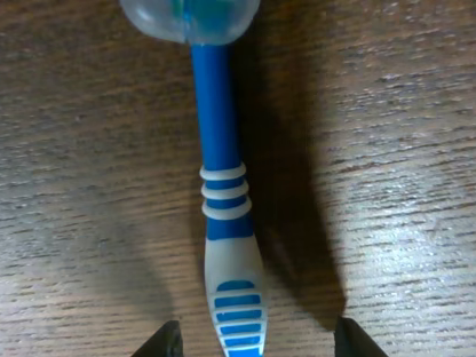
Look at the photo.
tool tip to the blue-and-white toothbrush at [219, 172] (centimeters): 4.9
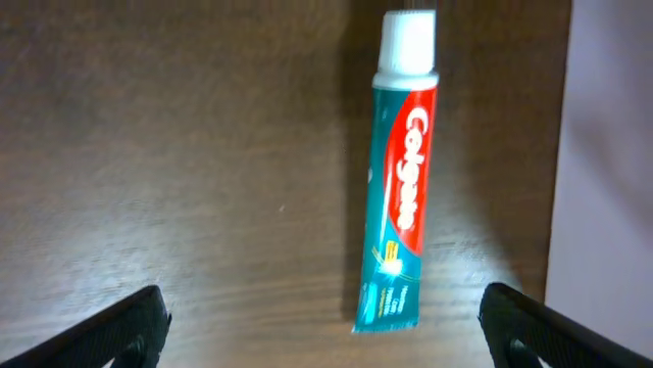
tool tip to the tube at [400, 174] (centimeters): 5.3
